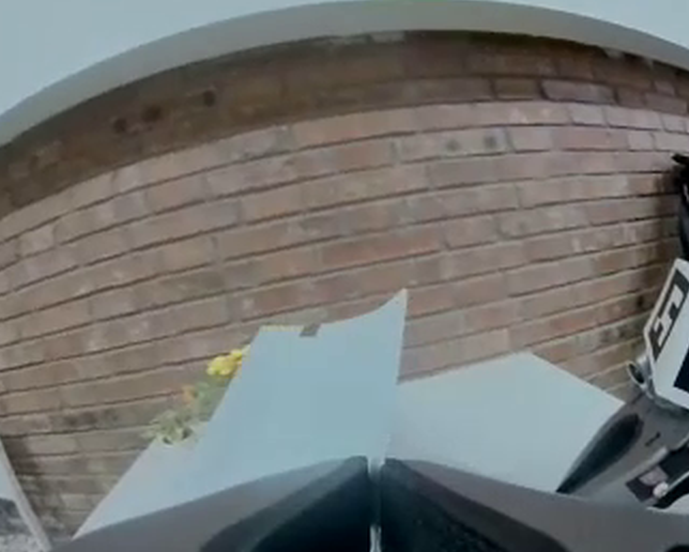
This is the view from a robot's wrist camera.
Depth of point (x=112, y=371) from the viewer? 23.5 inches
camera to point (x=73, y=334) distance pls 23.2 inches
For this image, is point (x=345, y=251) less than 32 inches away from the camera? Yep
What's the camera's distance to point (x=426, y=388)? 22.8 inches
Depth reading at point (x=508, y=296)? 24.4 inches
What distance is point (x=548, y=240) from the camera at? 24.2 inches
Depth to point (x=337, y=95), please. 22.8 inches
